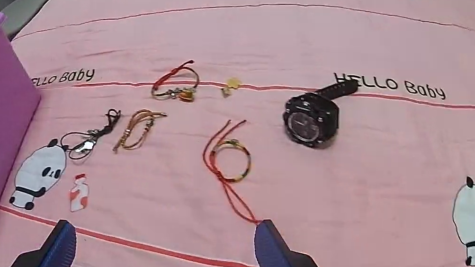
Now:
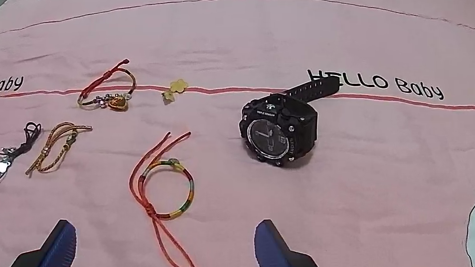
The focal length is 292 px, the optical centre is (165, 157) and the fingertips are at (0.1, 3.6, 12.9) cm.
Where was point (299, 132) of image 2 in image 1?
[325, 122]
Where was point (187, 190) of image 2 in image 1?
[246, 162]
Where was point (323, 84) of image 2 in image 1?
[346, 86]
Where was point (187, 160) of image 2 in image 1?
[245, 140]
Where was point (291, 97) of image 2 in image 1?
[321, 96]
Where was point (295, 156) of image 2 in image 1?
[323, 140]
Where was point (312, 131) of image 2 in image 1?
[335, 122]
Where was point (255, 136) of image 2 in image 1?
[294, 124]
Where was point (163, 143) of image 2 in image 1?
[225, 128]
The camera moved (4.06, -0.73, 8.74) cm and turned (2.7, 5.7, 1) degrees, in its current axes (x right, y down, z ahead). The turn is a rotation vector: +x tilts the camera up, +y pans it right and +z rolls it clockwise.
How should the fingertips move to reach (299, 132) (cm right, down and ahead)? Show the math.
Match in image 1: (325, 122)
Lens distortion: too large to triangulate
Estimated depth ≈ 20.7 cm
Right of the camera ≈ 10.2 cm
Down from the camera ≈ -1.9 cm
From the fingertips = (right, down, depth) - fingertips = (10.2, -1.9, 20.7) - (0.1, 3.6, 12.9) = (10.1, -5.5, 7.8) cm
If I closed now, would that point be between the fingertips? no
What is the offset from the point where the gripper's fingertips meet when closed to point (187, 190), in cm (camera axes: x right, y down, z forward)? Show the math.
Match in image 1: (246, 162)
Lens distortion: too large to triangulate
Estimated depth ≈ 23.6 cm
Right of the camera = (x - centre x) * depth / focal length = (187 - 165) * 23.6 / 292 = 1.8 cm
Down from the camera = (y - centre y) * depth / focal length = (190 - 157) * 23.6 / 292 = 2.7 cm
From the fingertips = (right, down, depth) - fingertips = (1.8, 2.7, 23.6) - (0.1, 3.6, 12.9) = (1.7, -0.9, 10.7) cm
If I closed now, would that point be between the fingertips? no
